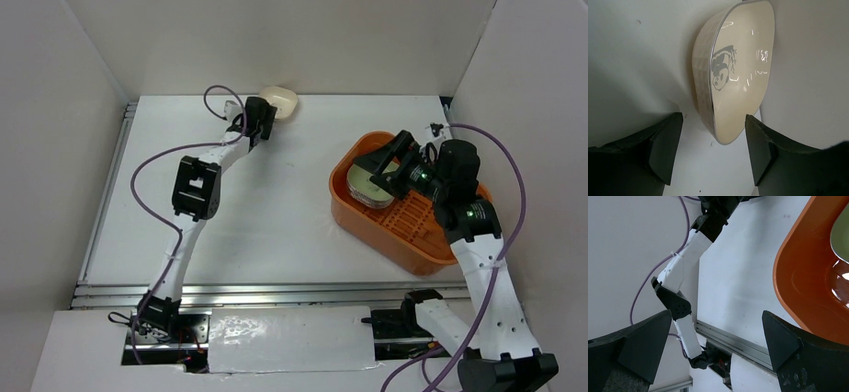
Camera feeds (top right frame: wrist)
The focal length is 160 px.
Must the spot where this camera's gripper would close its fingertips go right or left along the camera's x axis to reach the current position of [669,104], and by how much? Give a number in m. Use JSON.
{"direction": "left", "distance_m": 0.034}

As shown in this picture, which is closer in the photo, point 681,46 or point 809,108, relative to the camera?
point 681,46

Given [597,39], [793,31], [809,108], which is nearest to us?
[597,39]

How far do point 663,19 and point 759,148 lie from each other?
0.339 feet

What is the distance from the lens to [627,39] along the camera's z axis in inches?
3.59

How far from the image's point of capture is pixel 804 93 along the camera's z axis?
26.1 cm

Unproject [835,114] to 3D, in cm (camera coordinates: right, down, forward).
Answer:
(19.4, 2.6, 26.3)

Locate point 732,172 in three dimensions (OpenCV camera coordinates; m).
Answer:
(0.030, 0.148, 0.326)

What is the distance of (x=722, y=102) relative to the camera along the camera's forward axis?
195 mm

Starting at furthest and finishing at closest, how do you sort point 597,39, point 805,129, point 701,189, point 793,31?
point 805,129 → point 701,189 → point 793,31 → point 597,39

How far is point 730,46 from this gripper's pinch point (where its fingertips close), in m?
0.08

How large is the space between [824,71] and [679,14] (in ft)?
0.64

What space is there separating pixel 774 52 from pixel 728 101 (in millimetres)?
101

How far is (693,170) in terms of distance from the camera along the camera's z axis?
0.19m

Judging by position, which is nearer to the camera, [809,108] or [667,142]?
[667,142]

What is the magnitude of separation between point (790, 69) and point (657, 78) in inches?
7.78

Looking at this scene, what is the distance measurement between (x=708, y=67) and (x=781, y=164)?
0.243 ft

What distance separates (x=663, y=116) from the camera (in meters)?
0.13

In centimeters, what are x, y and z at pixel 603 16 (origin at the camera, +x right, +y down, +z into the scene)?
(-5.7, -4.1, 7.9)

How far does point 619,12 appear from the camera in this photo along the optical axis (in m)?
0.08

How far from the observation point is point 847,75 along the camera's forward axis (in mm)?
198

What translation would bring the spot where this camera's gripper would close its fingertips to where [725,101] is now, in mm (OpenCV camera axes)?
(14, -15, 49)

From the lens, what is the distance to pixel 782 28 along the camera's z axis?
194 mm

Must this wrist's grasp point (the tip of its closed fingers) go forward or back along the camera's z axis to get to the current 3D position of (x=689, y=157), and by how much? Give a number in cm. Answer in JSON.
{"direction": "forward", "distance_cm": 2.8}

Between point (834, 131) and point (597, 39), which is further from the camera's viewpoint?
point (834, 131)

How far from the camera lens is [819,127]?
313 mm

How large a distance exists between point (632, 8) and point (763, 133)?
0.339ft
